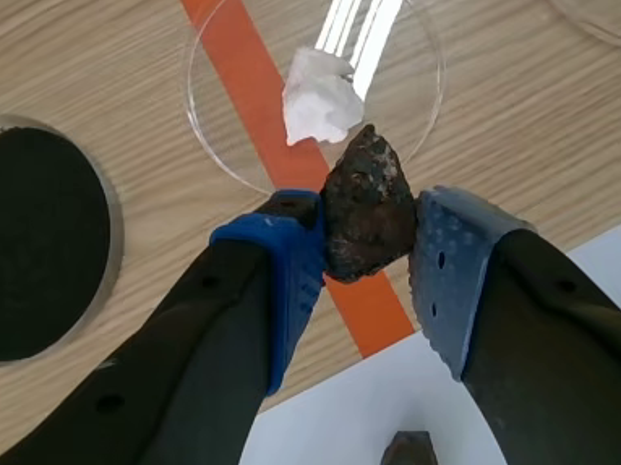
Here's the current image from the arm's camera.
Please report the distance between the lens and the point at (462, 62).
~22.5 centimeters

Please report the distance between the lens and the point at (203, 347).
~8.9 centimeters

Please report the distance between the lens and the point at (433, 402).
~21.3 centimeters

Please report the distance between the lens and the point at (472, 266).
~11.9 centimeters

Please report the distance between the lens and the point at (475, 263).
~11.8 centimeters

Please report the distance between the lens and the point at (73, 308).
~22.1 centimeters

